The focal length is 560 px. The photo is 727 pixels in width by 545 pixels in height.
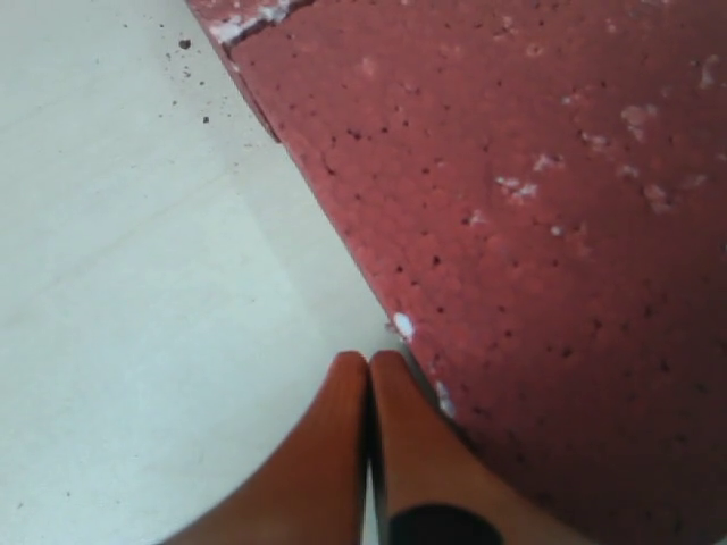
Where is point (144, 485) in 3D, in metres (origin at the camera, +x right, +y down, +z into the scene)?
(-0.053, 0.058, 0.138)

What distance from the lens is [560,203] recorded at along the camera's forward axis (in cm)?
10.5

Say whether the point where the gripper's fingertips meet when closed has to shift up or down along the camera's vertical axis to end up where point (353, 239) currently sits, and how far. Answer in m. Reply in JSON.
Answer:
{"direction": "up", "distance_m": 0.033}

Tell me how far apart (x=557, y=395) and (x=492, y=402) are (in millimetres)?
11

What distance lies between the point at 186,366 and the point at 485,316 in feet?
0.274

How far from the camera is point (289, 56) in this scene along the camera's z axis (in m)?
0.119

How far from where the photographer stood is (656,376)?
0.095 metres

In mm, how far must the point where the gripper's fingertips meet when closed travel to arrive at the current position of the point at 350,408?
30

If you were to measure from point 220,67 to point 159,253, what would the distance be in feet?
0.202

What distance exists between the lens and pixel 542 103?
0.112 m

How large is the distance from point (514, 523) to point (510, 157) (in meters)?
0.069

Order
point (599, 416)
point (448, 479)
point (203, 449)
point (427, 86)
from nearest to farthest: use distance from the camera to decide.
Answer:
point (448, 479) → point (599, 416) → point (427, 86) → point (203, 449)

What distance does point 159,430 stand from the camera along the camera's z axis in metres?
0.141

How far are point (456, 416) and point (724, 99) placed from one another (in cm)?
7.9

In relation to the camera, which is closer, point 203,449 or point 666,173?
point 666,173

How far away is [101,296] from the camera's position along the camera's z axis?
0.506ft

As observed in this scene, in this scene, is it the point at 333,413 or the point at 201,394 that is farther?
the point at 201,394

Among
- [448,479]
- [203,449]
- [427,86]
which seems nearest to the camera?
[448,479]

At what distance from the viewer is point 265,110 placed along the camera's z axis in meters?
0.117

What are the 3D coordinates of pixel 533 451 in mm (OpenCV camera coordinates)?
(29, 34, 94)

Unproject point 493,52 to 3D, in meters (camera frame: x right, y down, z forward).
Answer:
(0.027, -0.040, 0.116)

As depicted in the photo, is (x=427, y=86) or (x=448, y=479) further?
(x=427, y=86)

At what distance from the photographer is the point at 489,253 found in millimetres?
104

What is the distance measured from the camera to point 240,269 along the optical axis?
0.153 meters

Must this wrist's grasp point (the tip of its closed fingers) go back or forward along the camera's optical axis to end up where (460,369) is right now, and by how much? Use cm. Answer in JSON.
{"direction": "back", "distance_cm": 2.1}

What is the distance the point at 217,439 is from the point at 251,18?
9.9cm

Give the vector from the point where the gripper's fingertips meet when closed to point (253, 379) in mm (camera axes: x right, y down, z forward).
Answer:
(-29, 2, 24)
